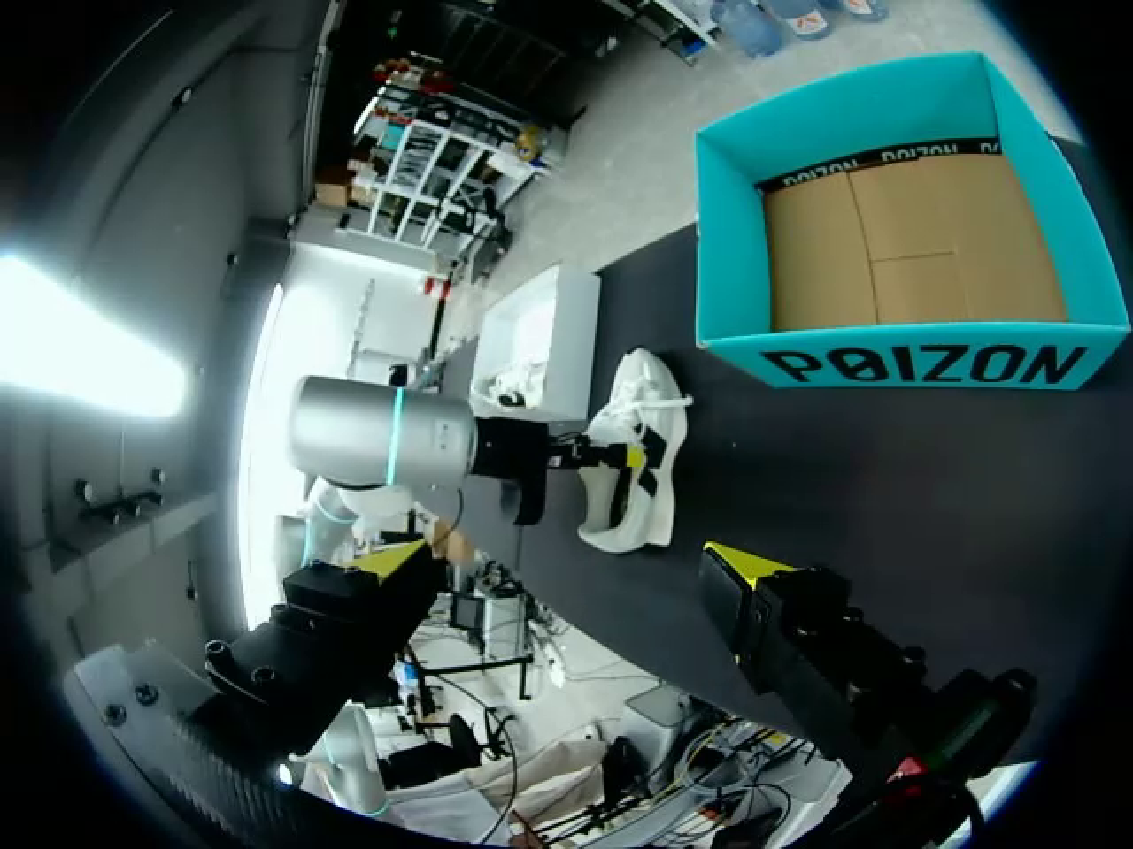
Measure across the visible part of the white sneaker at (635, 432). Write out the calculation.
True size ≈ 27.2 cm
Edges: (618, 552), (647, 352)
Size in the image = √((647 - 618)² + (552 - 352)²) = 202 px
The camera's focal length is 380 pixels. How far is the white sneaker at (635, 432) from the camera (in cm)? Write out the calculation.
Depth = focal length × true size / size in the image = 380 × 27.2 / 202 = 51.2 cm
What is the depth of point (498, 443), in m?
0.374
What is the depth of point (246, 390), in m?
3.301
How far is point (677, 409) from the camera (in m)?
0.477
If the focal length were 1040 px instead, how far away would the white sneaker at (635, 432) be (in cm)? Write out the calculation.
Depth = focal length × true size / size in the image = 1040 × 27.2 / 202 = 140.0 cm
